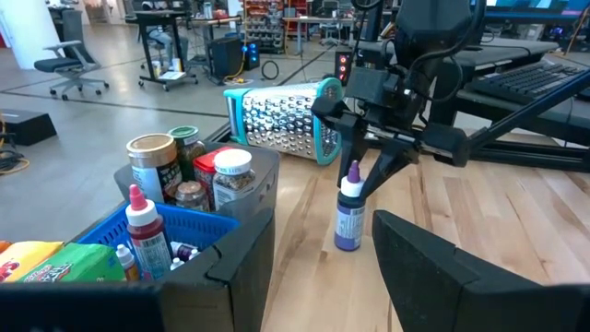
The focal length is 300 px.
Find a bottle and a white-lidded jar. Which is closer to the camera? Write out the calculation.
Bottle: pixel (146, 231), depth ≈ 29.6 cm
White-lidded jar: pixel (234, 176), depth ≈ 35.6 cm
Depths: 29.6 < 35.6
Closer to the camera: bottle
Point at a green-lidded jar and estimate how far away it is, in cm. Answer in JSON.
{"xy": [185, 133], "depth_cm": 43.0}
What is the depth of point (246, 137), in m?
0.62
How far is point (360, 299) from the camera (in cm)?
31.9
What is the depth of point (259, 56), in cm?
502.3
